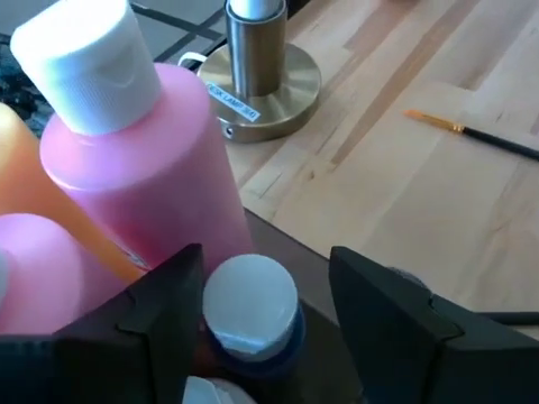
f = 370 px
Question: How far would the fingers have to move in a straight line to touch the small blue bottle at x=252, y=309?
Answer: 0.016 m

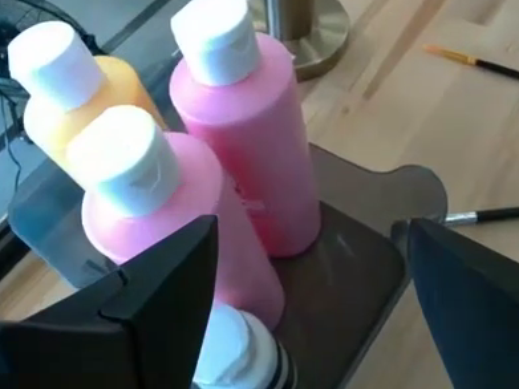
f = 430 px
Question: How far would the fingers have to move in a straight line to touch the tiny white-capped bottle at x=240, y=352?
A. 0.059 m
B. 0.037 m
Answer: A. 0.059 m

